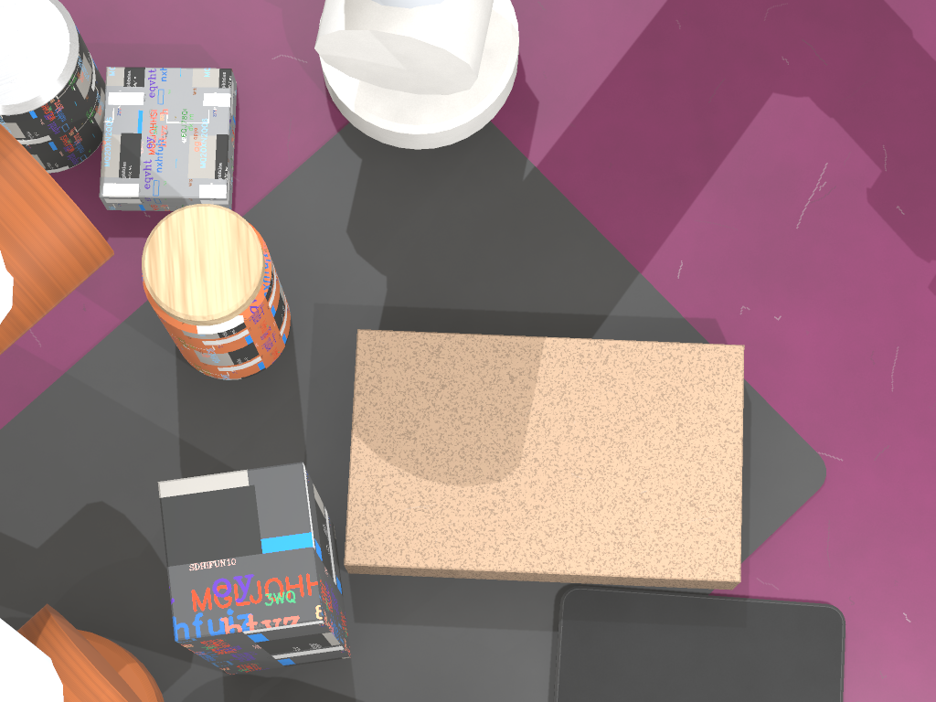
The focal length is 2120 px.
**Question:** Which object lies further away from the lens, the spot at x=890, y=50 or the jar at x=216, y=291? Answer in a sentence.
**Answer:** Of the spot at x=890, y=50 and the jar at x=216, y=291, the one with the larger depth is the spot at x=890, y=50.

**Question:** the depth at the spot at x=364, y=418? Answer in a sentence.
**Answer:** The depth of the spot at x=364, y=418 is 1142 mm.

**Question:** Along the viewing direction, how far away is the box at x=167, y=138? Answer in a sentence.
**Answer:** Looking through the camera, the box at x=167, y=138 is about 1191 mm away.

**Question:** how far is the box at x=167, y=138 from the spot at x=593, y=490 in real life
Answer in a sentence.
**Answer:** Taking depth into account, the spot at x=593, y=490 and the box at x=167, y=138 are 312 mm apart.

**Question:** What distance separates the jar at x=216, y=291 from the spot at x=364, y=418? Answer in a sentence.
**Answer:** In the real scene, the jar at x=216, y=291 and the spot at x=364, y=418 are separated by 129 mm, point to point.

